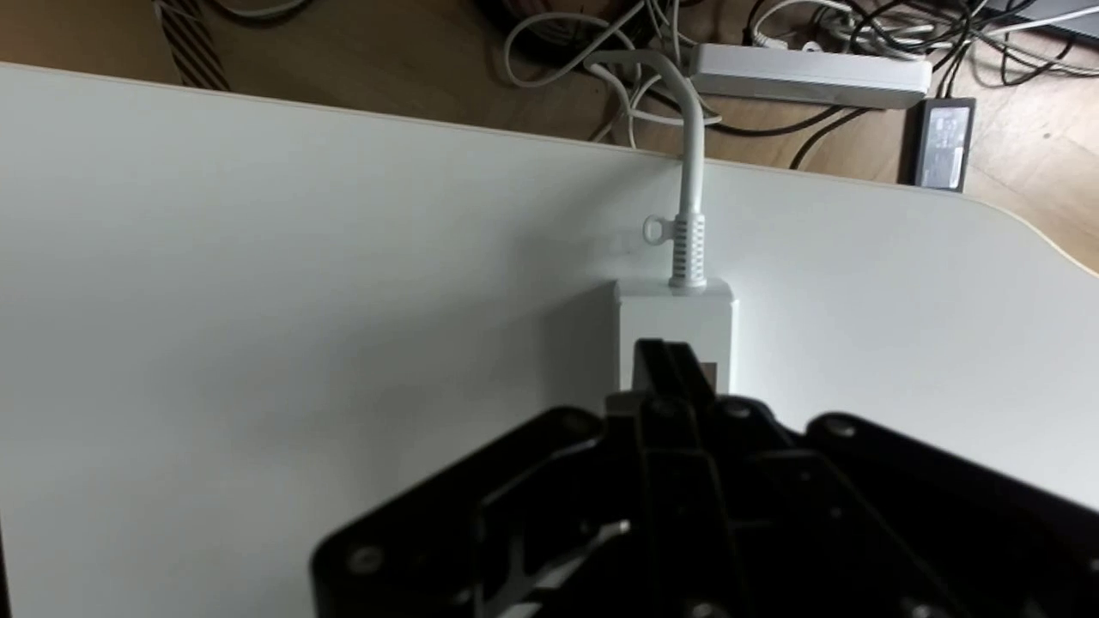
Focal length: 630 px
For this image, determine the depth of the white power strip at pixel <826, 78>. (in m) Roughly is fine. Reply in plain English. The range from the camera to the white power strip at pixel <826, 78> is 0.88 m.
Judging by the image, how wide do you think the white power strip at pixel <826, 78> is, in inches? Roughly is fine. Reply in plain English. To grasp the white power strip at pixel <826, 78>, the gripper must open about 3 in.
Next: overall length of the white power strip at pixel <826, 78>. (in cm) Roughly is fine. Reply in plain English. Along its longest axis, the white power strip at pixel <826, 78> measures 33 cm.
